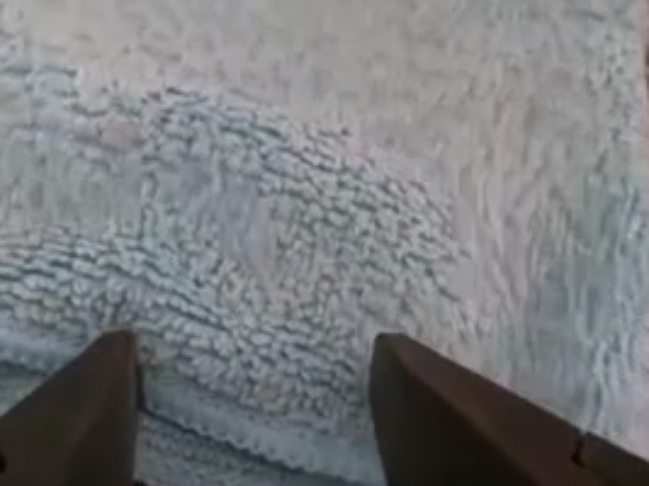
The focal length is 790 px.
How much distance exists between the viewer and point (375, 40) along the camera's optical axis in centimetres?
13.2

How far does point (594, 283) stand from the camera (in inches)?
5.07

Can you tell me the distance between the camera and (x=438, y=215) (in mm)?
126

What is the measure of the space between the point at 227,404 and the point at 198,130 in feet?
0.134

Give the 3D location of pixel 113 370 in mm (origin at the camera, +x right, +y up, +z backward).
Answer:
(-25, -15, -90)

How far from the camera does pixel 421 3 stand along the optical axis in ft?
0.449

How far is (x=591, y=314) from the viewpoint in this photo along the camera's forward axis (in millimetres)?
127

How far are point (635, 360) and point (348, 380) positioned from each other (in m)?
0.044

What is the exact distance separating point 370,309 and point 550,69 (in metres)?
0.053

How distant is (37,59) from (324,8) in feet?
0.157

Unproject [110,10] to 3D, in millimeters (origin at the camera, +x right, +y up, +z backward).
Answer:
(-34, 37, -120)

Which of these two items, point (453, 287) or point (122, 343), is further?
point (453, 287)

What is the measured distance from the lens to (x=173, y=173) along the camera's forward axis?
115 mm

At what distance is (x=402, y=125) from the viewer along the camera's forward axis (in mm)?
129

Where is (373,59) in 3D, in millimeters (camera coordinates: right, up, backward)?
(7, 30, -131)

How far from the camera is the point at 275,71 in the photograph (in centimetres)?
12.5

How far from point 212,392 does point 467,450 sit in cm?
4.1

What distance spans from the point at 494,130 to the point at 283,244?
0.041 meters

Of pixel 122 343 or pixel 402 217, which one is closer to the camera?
pixel 122 343

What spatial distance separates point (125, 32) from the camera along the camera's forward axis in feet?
0.392
